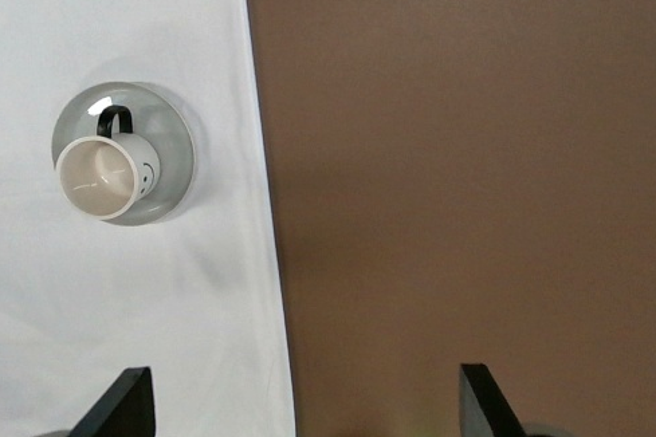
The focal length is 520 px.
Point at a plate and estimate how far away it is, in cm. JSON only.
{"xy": [157, 122], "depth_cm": 65.1}
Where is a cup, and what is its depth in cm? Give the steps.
Position in the image: (106, 170)
Edges: (73, 202), (141, 136)
Apparent size = √((141 − 73)² + (202 − 136)²) = 95 px
Physical size ≈ 11.0 cm
Distance = focal length × physical size / apparent size = 520 × 11.0 / 95 = 60.2 cm
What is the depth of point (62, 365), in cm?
73.0
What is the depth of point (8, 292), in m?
0.711
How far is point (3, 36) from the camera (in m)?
0.644
